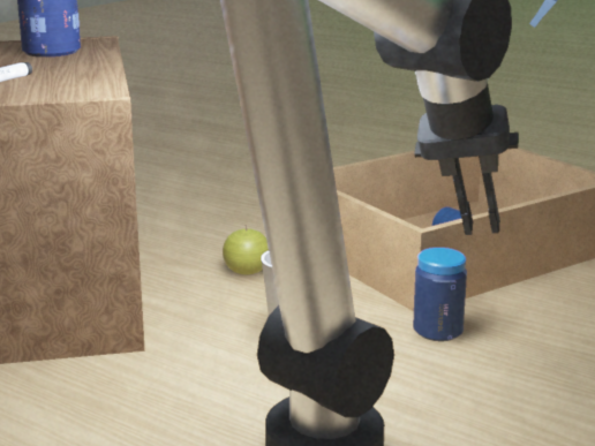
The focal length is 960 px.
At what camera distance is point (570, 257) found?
1.496m

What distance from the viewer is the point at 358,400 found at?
97.3cm

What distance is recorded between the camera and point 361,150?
2.081 m

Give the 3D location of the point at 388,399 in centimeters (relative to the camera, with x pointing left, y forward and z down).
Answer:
(-10.5, 113.6, 20.5)

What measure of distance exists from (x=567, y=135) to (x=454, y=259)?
3.455ft

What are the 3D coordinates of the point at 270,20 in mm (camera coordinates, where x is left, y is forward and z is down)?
(22, 783, -165)

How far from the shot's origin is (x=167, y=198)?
1.788m

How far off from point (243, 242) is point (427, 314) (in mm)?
314

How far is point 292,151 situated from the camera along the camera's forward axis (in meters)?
0.843

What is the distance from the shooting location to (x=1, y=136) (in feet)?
3.618

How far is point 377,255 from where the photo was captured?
139.5 cm

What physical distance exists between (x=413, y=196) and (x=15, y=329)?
757 millimetres

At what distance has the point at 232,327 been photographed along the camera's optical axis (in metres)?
1.301

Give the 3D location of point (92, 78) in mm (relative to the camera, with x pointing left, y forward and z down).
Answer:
(264, 1227, -186)

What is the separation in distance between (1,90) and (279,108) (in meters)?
0.496

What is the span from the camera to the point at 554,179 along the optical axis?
63.41 inches
